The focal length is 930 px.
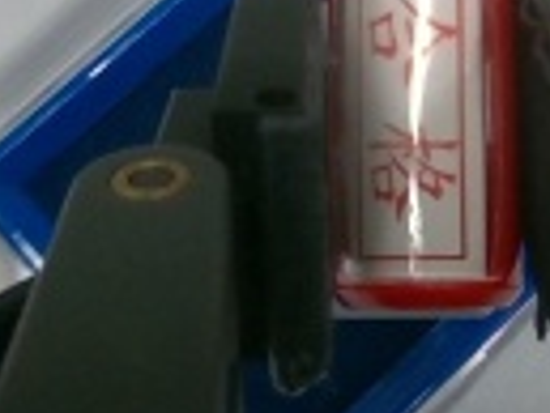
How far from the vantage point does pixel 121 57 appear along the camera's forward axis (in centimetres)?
16.3

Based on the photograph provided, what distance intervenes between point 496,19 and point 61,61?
4.06 inches

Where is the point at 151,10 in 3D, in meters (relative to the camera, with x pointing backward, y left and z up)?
(-0.163, 0.021, 0.035)

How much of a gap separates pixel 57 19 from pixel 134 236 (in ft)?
0.391

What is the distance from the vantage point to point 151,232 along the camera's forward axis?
75 mm

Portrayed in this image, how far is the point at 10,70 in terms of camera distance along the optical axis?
0.598 feet

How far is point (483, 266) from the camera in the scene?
10.2cm

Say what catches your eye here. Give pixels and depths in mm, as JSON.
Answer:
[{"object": "red-capped cylindrical stamp", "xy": [424, 108], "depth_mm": 101}]

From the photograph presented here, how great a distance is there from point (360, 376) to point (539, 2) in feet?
0.253

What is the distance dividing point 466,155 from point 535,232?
11mm

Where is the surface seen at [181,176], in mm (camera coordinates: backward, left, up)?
(-82, 8, 3)

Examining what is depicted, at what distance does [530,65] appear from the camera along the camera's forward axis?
0.100 m

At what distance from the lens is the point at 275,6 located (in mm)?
103

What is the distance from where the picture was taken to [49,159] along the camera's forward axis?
165mm

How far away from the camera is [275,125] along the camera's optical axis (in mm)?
83

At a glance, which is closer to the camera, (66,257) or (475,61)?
(66,257)

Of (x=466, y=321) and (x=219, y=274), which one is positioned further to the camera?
(x=466, y=321)
